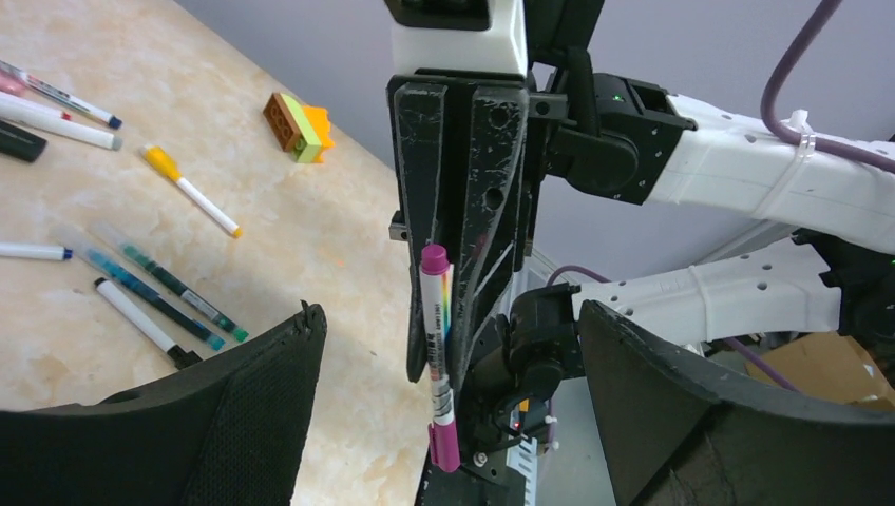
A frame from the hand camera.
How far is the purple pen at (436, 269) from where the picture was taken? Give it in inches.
6.6 inches
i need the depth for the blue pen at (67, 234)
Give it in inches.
13.1 inches
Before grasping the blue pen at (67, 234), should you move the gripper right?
No
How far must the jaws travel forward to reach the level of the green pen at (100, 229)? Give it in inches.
6.2 inches
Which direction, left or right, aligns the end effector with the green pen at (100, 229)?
Left
